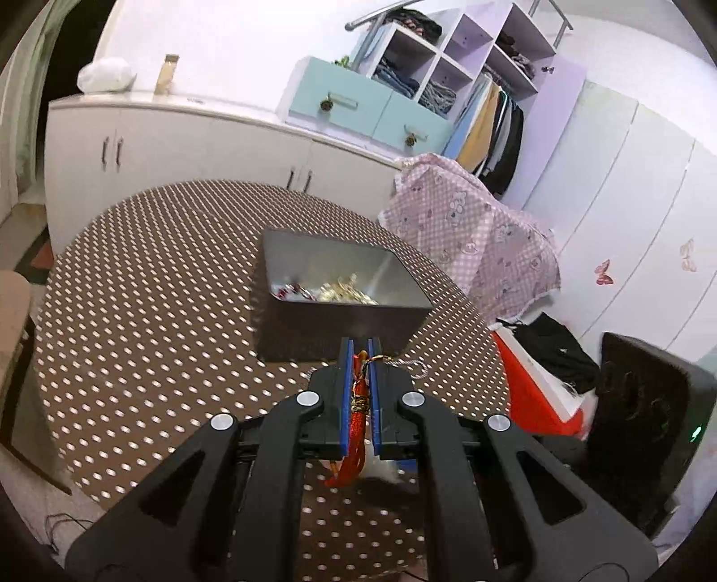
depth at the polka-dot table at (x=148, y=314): 0.17 m.
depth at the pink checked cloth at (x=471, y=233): 0.86 m.
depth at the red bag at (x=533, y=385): 0.92 m.
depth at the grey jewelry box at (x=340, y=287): 0.30 m.
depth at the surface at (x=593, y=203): 1.00 m.
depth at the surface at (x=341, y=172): 1.02 m.
